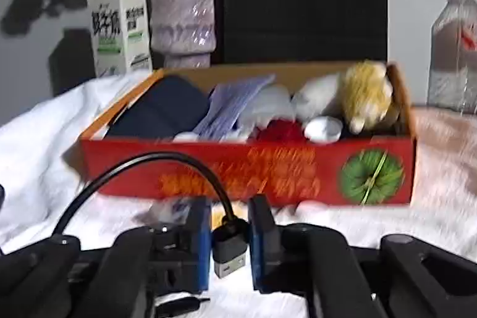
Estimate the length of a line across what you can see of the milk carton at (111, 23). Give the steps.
True size ≈ 9.8 cm
Edges: (91, 25), (148, 20)
Size in the image = √((148 - 91)² + (25 - 20)²) = 57 px
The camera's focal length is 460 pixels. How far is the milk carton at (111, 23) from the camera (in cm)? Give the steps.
Depth = focal length × true size / size in the image = 460 × 9.8 / 57 = 79.1 cm
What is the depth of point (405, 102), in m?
0.445
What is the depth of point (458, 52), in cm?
66.6
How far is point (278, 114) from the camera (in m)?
0.499
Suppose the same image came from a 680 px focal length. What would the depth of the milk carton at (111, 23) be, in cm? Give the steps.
Depth = focal length × true size / size in the image = 680 × 9.8 / 57 = 116.9 cm
